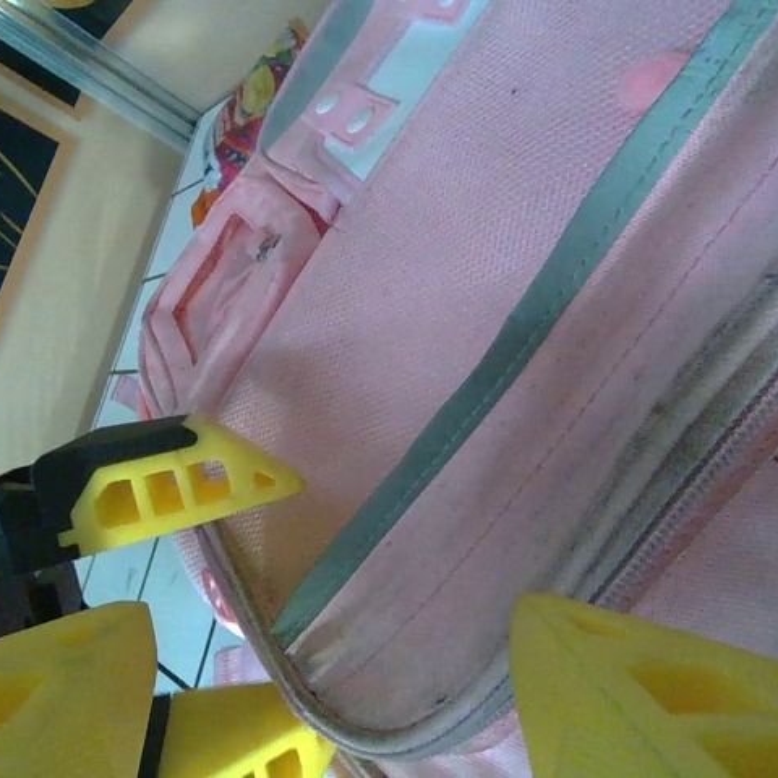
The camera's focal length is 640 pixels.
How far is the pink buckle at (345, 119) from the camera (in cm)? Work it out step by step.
True size: about 2.5 cm
Endpoints: (337, 137), (361, 86)
Size in the image = sqrt((361 - 337)^2 + (137 - 86)^2) = 56 px
Depth = focal length * true size / size in the image = 640 * 2.5 / 56 = 28.6 cm
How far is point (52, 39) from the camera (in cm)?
66.6
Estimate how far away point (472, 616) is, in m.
0.149
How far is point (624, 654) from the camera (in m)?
0.070
